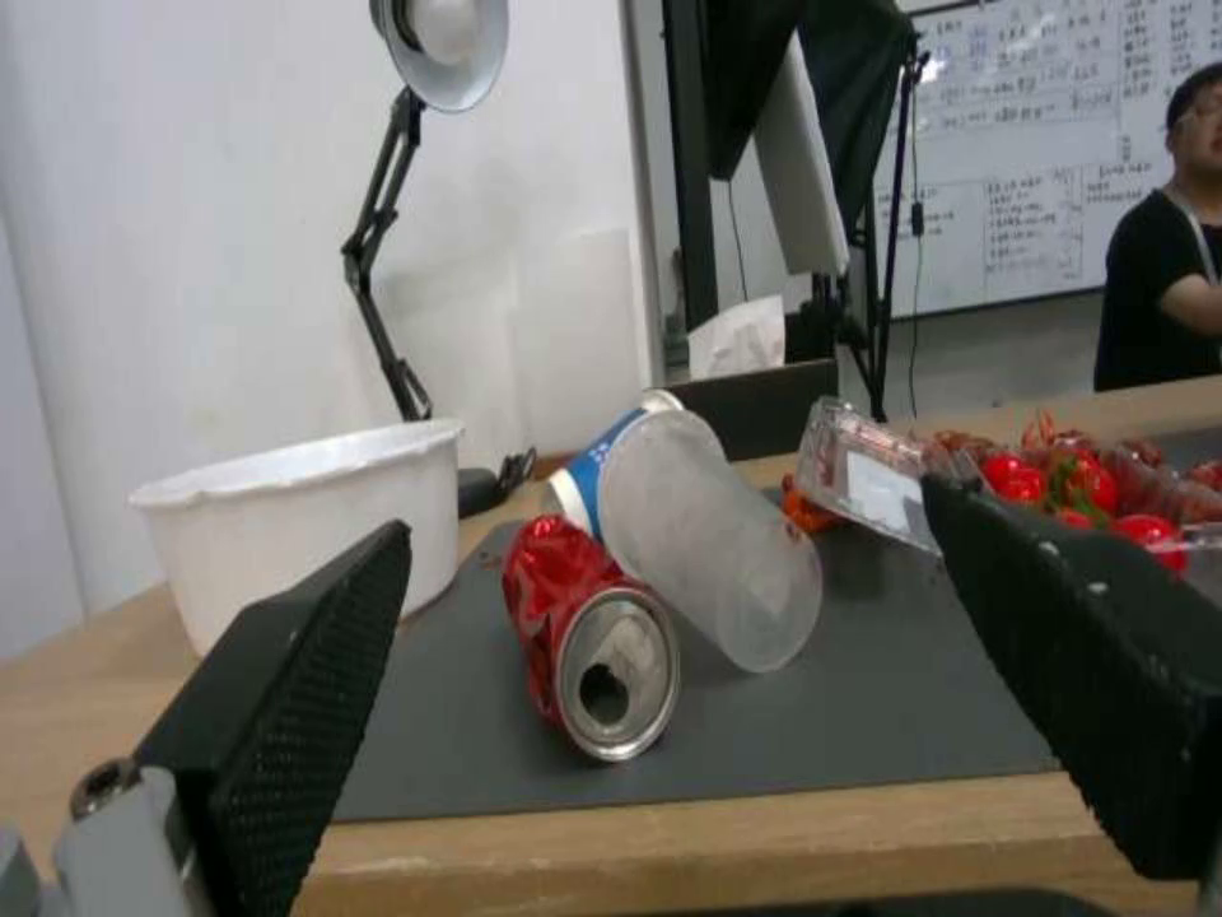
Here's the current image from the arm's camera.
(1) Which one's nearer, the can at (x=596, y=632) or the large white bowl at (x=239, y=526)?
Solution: can
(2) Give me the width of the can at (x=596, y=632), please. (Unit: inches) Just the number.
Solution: 2.5
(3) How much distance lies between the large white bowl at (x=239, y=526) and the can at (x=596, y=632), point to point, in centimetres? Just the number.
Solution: 24.1
